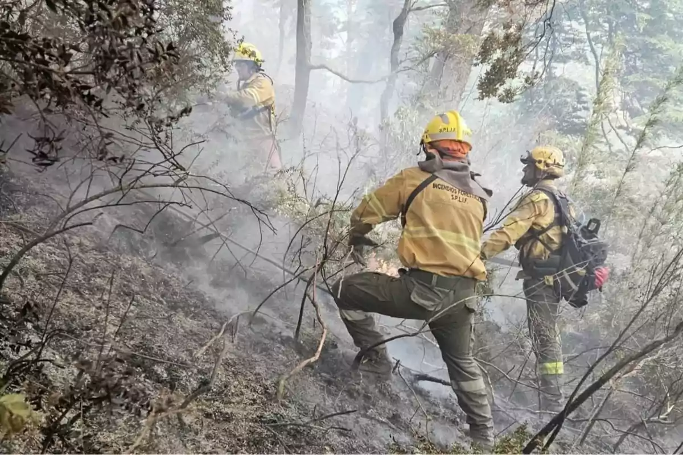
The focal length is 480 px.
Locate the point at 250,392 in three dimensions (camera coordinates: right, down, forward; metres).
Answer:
(-0.56, 1.02, 2.95)

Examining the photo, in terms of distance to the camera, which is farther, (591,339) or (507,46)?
(591,339)

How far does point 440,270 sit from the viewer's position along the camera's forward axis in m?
3.60

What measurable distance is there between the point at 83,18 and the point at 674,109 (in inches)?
734

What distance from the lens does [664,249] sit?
8.73 m

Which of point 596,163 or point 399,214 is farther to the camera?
point 596,163

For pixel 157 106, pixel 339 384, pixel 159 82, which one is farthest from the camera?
pixel 157 106

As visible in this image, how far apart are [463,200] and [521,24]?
246 cm

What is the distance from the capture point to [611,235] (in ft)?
34.2

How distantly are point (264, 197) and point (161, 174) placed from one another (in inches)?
178

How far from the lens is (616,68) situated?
8438 mm

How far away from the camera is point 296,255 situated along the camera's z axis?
5.87 metres

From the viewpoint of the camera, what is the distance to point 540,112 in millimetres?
17391

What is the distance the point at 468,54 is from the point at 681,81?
11.9 ft

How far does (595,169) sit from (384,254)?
394 inches

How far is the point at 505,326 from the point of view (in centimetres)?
781

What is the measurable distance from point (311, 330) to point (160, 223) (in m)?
2.03

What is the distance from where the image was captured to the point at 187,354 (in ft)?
10.0

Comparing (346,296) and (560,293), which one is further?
(560,293)

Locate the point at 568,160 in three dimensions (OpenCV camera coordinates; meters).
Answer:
(5.48, -1.63, 11.59)

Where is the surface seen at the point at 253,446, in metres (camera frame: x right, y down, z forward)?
(-0.46, 1.13, 2.49)

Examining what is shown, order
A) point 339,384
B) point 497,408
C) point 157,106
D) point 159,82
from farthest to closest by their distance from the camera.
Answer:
point 157,106, point 497,408, point 339,384, point 159,82

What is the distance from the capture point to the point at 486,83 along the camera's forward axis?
5.04m
